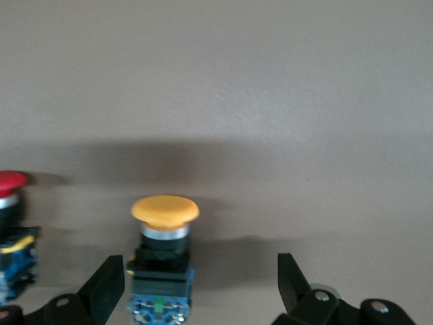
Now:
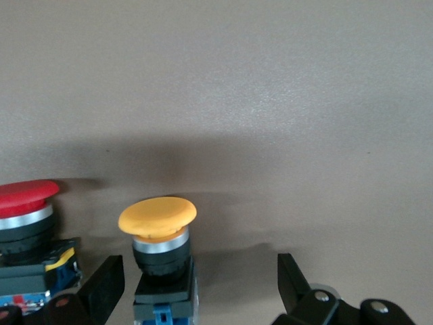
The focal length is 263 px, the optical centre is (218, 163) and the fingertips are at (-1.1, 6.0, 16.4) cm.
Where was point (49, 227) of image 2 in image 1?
[13, 214]
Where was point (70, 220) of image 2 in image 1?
[32, 210]
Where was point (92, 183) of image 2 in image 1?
[58, 179]
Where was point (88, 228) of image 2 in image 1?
[49, 219]
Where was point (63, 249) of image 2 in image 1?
[21, 236]
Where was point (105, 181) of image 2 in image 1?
[71, 179]
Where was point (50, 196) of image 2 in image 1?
[18, 186]
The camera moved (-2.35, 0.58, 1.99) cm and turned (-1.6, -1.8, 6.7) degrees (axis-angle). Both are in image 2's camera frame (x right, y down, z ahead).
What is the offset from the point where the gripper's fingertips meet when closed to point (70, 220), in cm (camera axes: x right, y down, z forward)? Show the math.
Same point in image 1: (32, 210)
Lens distortion: small
Corrected for the turn = (32, 210) rotated by (1.6, 1.8, -6.7) degrees = (51, 222)
Disparity in x = 51 - 70 = -19 px
Pixels from centre = 51 - 218 = -167 px
Depth = (focal length × move right - pixels from centre × move ahead) / disparity = (263 × (-2.35) - (-167) × 1.99) / (-19) = (-618.05 - (-332.33)) / (-19) = -285.72 / (-19) = 15.0 cm
Right of the camera = (x - centre x) × depth / focal length = (70 - 218) × 15.0 / 263 = -8.4 cm
Down from the camera = (y - centre y) × depth / focal length = (220 - 163) × 15.0 / 263 = 3.3 cm
From the fingertips = (right, down, depth) - fingertips = (-8.4, 3.3, 15.0) - (-1.1, 6.0, 16.4) = (-7.3, -2.7, -1.4) cm
Between the fingers? no
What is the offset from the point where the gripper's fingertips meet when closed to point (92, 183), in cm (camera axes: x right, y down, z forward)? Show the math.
Same point in image 1: (58, 179)
Lens distortion: small
Corrected for the turn = (58, 179) rotated by (1.6, 1.8, -6.7) degrees = (72, 189)
Disparity in x = 72 - 92 = -20 px
Pixels from centre = 72 - 218 = -146 px
Depth = (focal length × move right - pixels from centre × move ahead) / disparity = (263 × (-2.35) - (-146) × 1.99) / (-20) = (-618.05 - (-290.54)) / (-20) = -327.51 / (-20) = 16.4 cm
Right of the camera = (x - centre x) × depth / focal length = (92 - 218) × 16.4 / 263 = -7.9 cm
Down from the camera = (y - centre y) × depth / focal length = (183 - 163) × 16.4 / 263 = 1.2 cm
From the fingertips = (right, down, depth) - fingertips = (-7.9, 1.2, 16.4) - (-1.1, 6.0, 16.4) = (-6.8, -4.8, 0.0) cm
Between the fingers? no
